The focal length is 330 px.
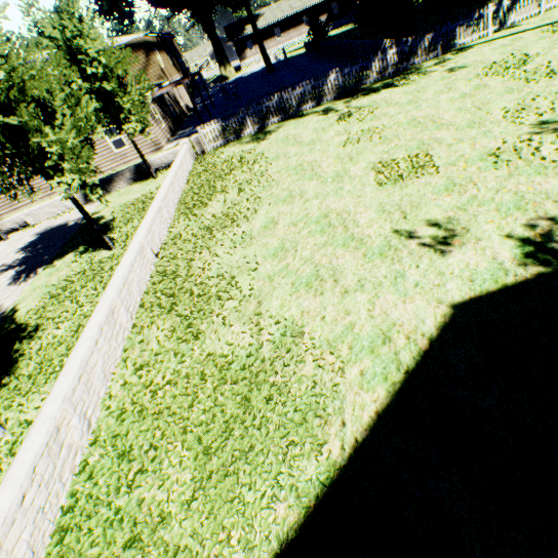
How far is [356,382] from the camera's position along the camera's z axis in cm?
438

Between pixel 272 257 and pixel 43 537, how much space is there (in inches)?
217

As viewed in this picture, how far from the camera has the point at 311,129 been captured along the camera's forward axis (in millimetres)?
13874

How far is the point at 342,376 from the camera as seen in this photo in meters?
4.48

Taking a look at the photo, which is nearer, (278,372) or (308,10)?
(278,372)

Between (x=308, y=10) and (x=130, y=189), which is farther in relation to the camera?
(x=308, y=10)

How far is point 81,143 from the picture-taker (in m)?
9.26

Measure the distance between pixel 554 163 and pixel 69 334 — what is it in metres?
11.2

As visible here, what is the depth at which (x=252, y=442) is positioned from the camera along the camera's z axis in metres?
4.27

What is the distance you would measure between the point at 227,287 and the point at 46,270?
8921mm

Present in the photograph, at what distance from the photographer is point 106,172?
2319 centimetres

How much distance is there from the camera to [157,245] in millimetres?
9752

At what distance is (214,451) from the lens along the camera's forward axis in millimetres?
4369

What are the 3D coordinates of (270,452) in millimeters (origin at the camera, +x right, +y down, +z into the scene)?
(-102, 2116, 4116)

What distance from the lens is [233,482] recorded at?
13.1 ft

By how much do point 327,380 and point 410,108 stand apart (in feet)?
36.4

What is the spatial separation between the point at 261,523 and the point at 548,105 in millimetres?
11025

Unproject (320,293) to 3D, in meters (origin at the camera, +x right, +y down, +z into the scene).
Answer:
(0.75, 0.26, 5.91)

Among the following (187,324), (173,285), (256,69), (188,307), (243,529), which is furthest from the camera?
(256,69)

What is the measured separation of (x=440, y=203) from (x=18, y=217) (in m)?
21.3

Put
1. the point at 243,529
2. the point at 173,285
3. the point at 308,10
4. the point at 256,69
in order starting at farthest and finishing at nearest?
the point at 308,10 > the point at 256,69 > the point at 173,285 > the point at 243,529

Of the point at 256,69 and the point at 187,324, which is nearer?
the point at 187,324

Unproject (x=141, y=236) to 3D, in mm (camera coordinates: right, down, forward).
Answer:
(-3768, -1180, 9053)
